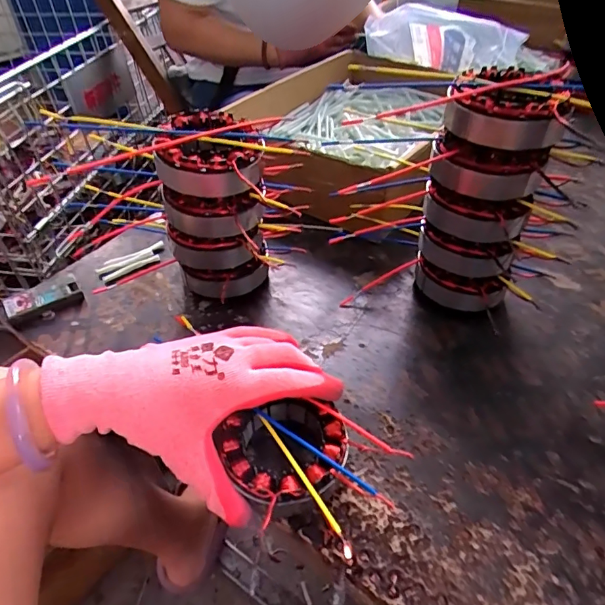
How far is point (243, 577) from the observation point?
648 millimetres

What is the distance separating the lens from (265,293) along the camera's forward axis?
0.450 meters

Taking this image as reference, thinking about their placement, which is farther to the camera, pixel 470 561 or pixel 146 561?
pixel 146 561

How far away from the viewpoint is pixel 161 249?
1.651 ft

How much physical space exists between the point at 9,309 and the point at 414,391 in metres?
0.375

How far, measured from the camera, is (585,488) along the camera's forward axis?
0.320 m

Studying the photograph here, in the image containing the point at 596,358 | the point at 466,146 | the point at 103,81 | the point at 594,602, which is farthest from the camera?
the point at 103,81

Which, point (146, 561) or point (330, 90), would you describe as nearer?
point (330, 90)

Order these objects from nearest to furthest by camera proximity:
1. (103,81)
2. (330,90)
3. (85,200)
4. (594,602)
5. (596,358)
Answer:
(594,602)
(596,358)
(330,90)
(85,200)
(103,81)

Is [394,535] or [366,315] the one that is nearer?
[394,535]

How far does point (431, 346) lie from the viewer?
412 mm

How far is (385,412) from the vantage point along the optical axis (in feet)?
1.192

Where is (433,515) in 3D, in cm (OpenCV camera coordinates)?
(8.8, 14.2, 30.7)

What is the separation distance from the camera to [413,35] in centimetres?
69.7

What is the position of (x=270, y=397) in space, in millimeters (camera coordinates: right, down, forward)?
(-20, 61, 295)

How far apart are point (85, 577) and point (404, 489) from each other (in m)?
0.644

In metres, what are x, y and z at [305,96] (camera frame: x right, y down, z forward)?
(0.004, -0.298, 0.664)

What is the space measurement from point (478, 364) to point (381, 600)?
0.668ft

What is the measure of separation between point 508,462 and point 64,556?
2.187 feet

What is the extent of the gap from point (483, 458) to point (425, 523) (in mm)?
69

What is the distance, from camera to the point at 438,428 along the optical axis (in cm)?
35.3

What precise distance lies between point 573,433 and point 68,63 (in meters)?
1.500

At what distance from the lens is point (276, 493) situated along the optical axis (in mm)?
280
